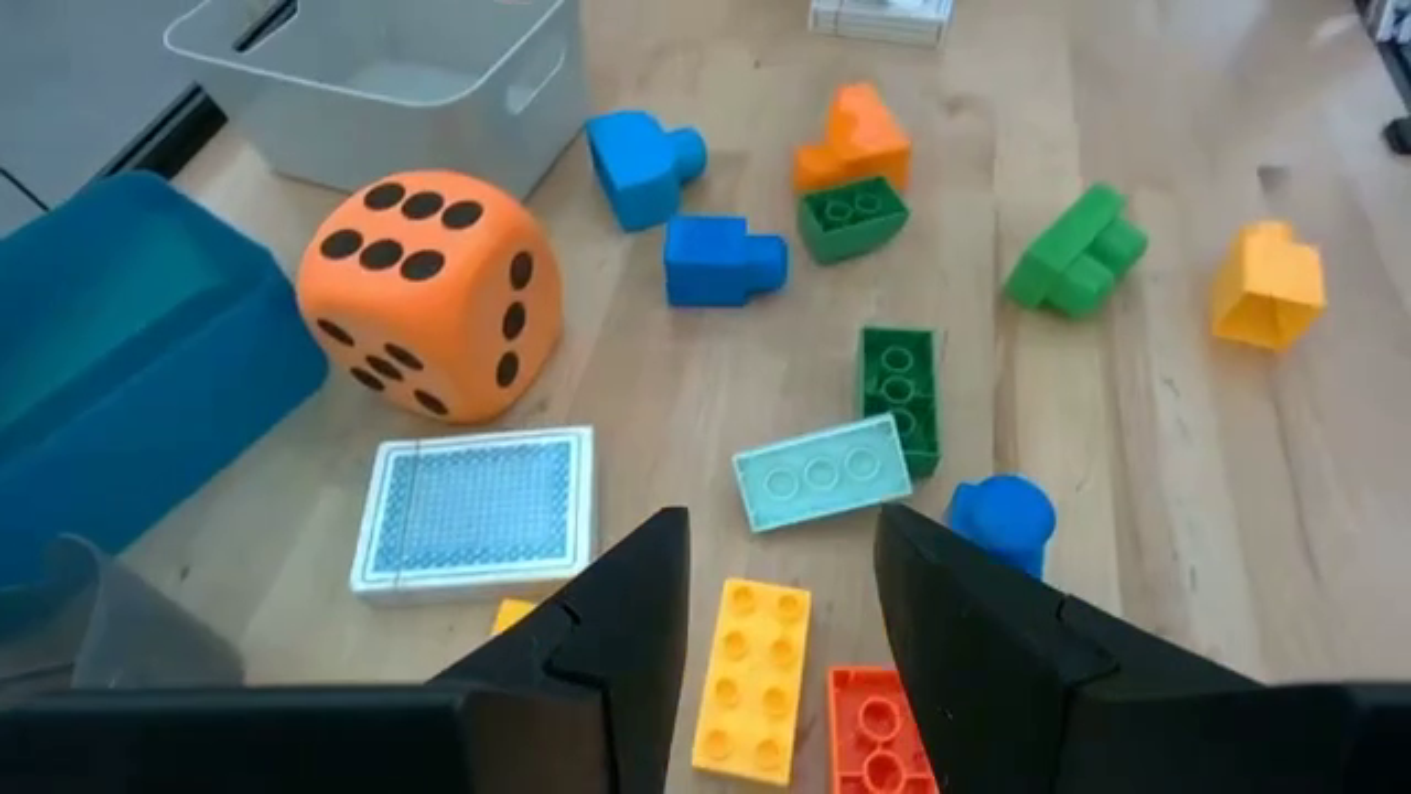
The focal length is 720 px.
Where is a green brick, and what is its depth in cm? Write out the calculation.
Position in the image: (854, 212)
Edge pixels: (800, 233), (905, 207)
Size in pixels = sqrt((905 - 800)**2 + (233 - 207)**2) = 108 px
True size ~ 5.5 cm
Distance from the camera = focal length * true size / size in pixels = 720 * 5.5 / 108 = 36.7 cm
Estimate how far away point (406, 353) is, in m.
0.28
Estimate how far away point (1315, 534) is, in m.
0.28
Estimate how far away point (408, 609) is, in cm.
27.6
